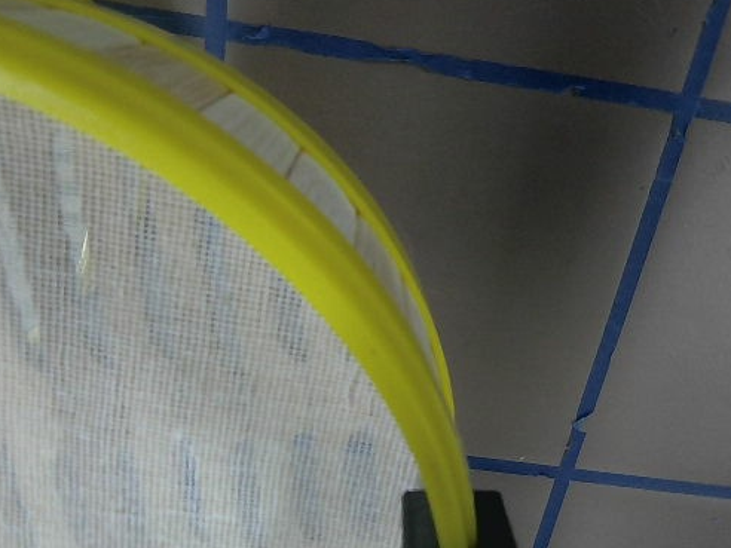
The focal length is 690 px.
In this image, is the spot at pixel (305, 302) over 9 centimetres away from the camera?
Yep

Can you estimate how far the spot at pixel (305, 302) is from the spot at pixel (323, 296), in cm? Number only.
3.4

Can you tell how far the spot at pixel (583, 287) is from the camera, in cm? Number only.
38.2

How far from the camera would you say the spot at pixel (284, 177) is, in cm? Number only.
10.8

